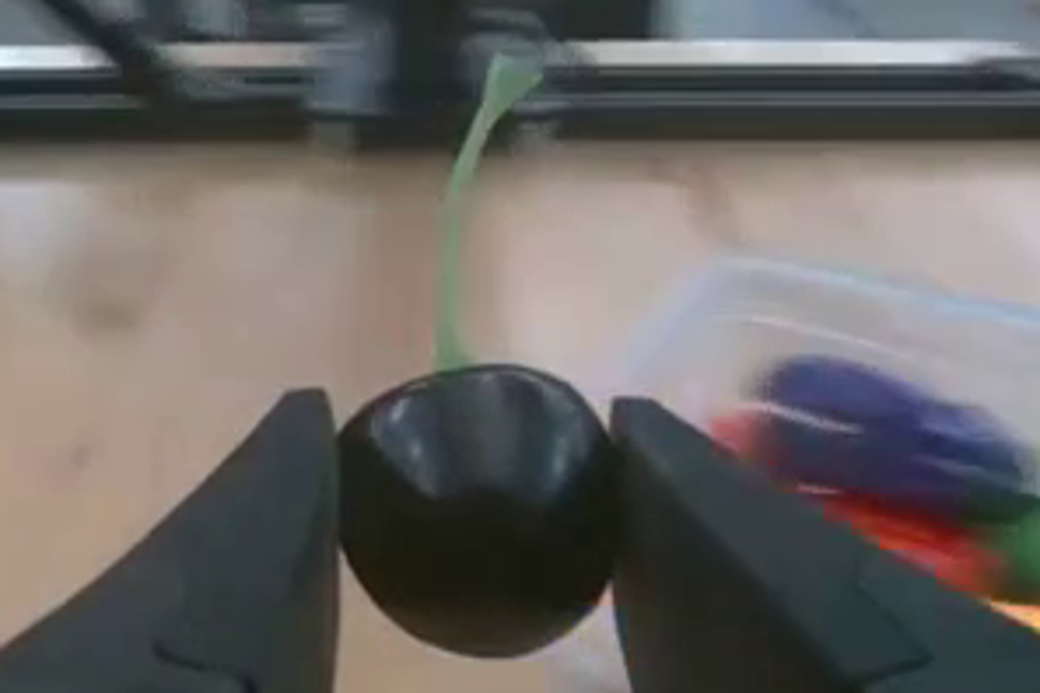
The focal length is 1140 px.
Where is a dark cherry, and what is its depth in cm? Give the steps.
Position in the image: (470, 453)
Endpoints: (479, 365), (479, 656)
Span in the image = 656 − 365 = 291 px
Actual span ≈ 2.6 cm
Depth = focal length × actual span / span in the image = 1140 × 2.6 / 291 = 10.2 cm
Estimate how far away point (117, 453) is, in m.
0.376
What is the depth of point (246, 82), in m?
0.646
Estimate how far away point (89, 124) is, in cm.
63.4
